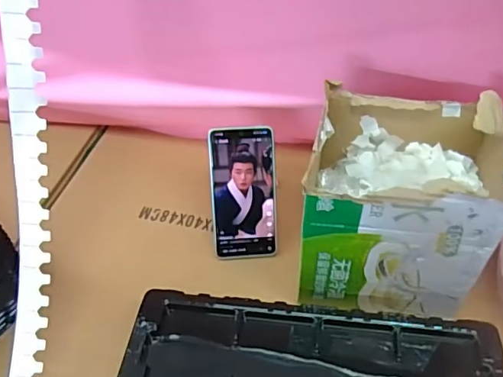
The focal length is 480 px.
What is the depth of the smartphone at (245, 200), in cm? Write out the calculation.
Edge pixels: (240, 127), (246, 258)
True span parallel to the image plane ≈ 16.2 cm
Span in the image = √((246 − 240)² + (258 − 127)²) = 131 px
Distance = focal length × true span ÷ span in the image = 480 × 16.2 ÷ 131 = 59.4 cm
